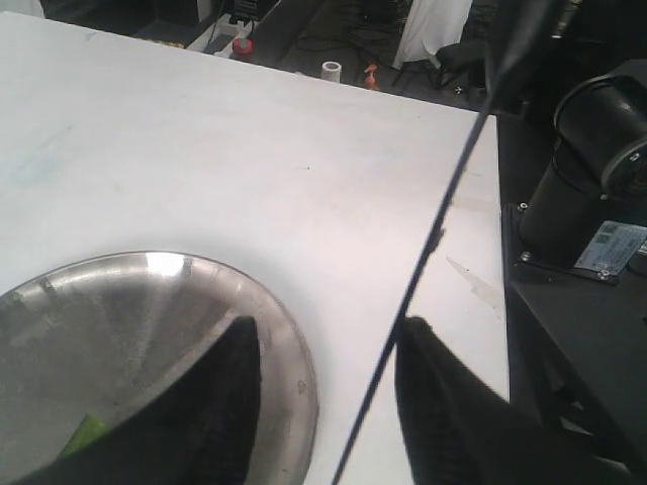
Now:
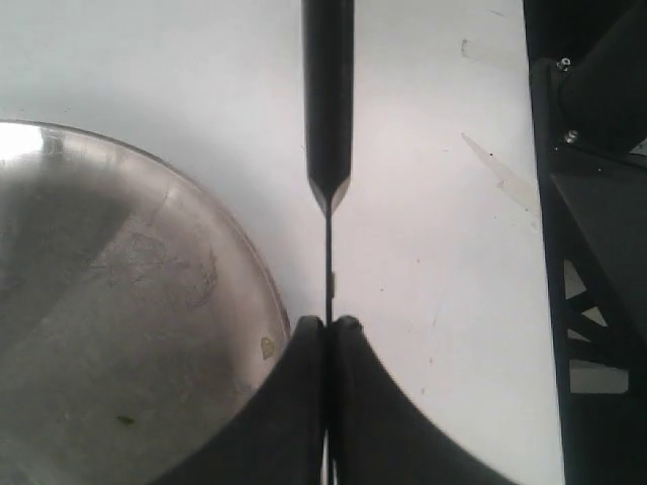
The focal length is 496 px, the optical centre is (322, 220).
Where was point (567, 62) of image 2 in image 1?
[525, 206]
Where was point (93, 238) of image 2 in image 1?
[200, 321]
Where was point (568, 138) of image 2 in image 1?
[523, 257]
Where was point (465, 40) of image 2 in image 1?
[452, 195]
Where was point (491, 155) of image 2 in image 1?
[468, 270]
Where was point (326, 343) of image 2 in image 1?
on the gripper
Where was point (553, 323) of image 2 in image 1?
[511, 385]
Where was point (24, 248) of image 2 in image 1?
[161, 325]
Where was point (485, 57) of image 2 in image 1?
[467, 205]
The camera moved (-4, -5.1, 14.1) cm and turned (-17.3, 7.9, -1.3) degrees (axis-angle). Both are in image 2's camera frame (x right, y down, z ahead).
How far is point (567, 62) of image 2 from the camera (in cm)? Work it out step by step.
In image 1: (525, 206)
Lens distortion: small
Without the rotation = (525, 206) rotated by (17.3, -7.9, 1.3) degrees = (459, 58)
Disparity in x = 459 − 567 = -108 px
Pixels from centre = 459 − 322 = 137 px
Depth = (focal length × move right − pixels from centre × move ahead) / disparity = (496 × (-4) − 137 × 14.1) / (-108) = (-1984 − 1931.7) / (-108) = -3915.7 / (-108) = 36.3 cm
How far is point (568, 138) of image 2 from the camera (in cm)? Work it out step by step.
In image 1: (523, 257)
Lens distortion: small
Without the rotation = (523, 257) rotated by (17.3, -7.9, 1.3) degrees = (451, 110)
Disparity in x = 451 − 568 = -117 px
Pixels from centre = 451 − 322 = 129 px
Depth = (focal length × move right − pixels from centre × move ahead) / disparity = (496 × (-4) − 129 × 14.1) / (-117) = (-1984 − 1818.9) / (-117) = -3802.9 / (-117) = 32.5 cm
